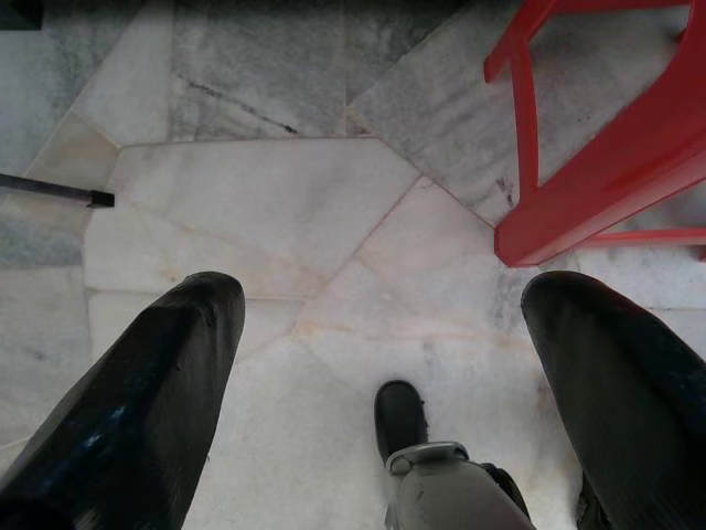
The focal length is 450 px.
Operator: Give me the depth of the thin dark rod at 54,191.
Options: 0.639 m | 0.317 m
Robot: 0.639 m
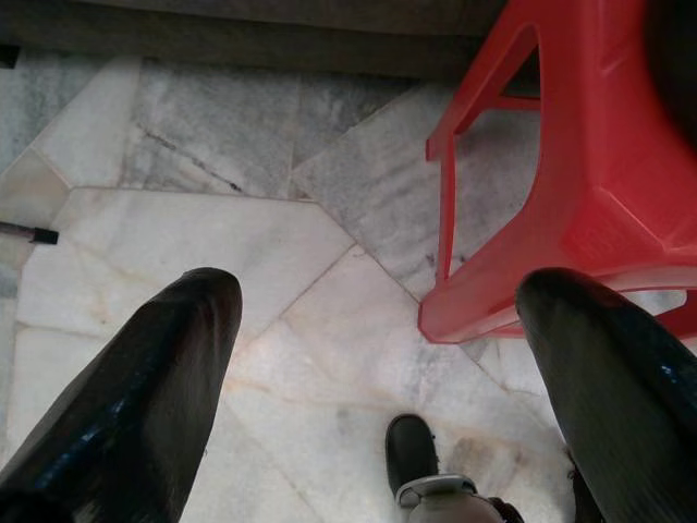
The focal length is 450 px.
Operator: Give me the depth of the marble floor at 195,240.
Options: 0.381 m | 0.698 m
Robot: 0.698 m
